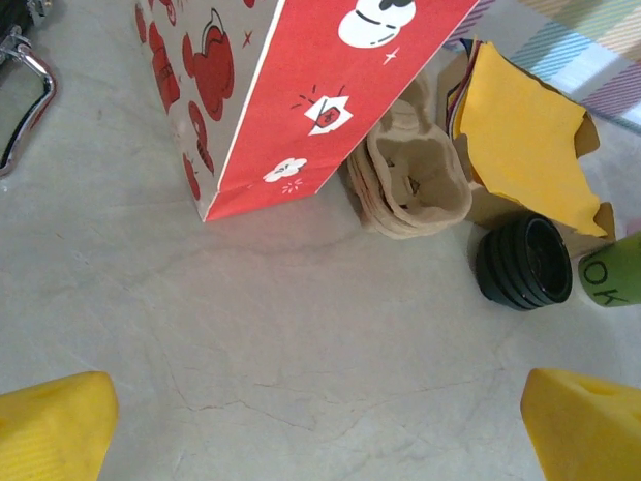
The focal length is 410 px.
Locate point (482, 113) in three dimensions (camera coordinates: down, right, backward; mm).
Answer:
(-146, 186, -466)

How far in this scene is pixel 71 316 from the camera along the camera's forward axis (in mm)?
269

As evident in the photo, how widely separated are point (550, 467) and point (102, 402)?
0.318 feet

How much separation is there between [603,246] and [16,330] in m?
0.565

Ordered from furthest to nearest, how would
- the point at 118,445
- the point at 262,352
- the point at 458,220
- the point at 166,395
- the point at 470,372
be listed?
the point at 470,372 > the point at 458,220 > the point at 262,352 > the point at 166,395 > the point at 118,445

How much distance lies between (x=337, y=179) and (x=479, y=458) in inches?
11.17

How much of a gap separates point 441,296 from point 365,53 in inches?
10.41

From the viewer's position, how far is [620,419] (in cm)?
6.7

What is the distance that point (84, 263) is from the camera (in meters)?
0.283

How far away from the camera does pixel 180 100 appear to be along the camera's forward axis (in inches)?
11.63

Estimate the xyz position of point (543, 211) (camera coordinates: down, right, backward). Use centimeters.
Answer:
(-3.1, 23.6, -43.1)

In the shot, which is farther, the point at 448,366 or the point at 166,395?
the point at 448,366

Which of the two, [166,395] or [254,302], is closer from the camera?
[166,395]

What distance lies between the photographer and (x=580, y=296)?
48.9cm

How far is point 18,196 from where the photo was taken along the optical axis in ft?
0.920

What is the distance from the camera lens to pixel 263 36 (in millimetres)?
172

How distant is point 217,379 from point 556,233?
36.1cm

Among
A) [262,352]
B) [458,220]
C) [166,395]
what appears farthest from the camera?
[458,220]

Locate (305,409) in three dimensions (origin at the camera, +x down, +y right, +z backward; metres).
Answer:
(0.129, -0.012, -0.310)

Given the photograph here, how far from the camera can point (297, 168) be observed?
0.315 metres

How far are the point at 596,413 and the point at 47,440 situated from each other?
0.097m

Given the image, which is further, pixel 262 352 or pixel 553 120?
pixel 553 120

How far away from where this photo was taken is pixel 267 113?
221 mm
